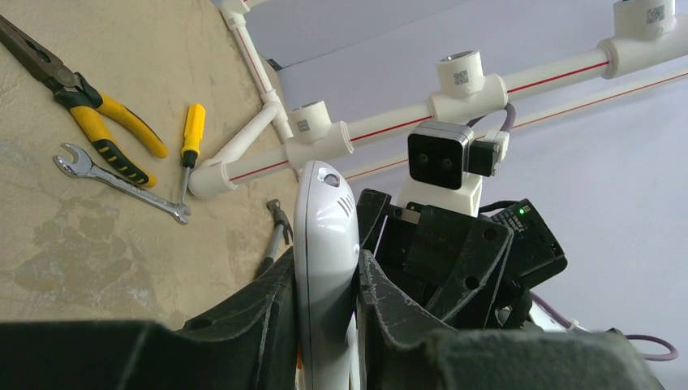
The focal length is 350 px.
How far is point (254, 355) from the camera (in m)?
0.06
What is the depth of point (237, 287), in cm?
41.7
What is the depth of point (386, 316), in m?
0.08
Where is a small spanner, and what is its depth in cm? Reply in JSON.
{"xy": [82, 168], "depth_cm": 25.6}
